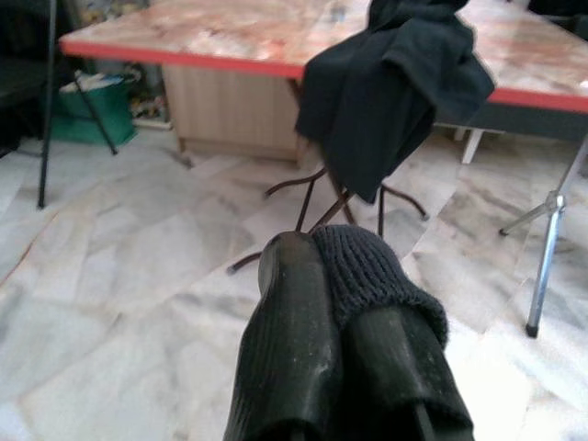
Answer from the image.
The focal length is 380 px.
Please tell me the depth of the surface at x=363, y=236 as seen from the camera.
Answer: around 8.1 centimeters
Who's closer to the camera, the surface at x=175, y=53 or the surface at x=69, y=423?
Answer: the surface at x=175, y=53
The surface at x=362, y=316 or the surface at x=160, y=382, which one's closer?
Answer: the surface at x=362, y=316
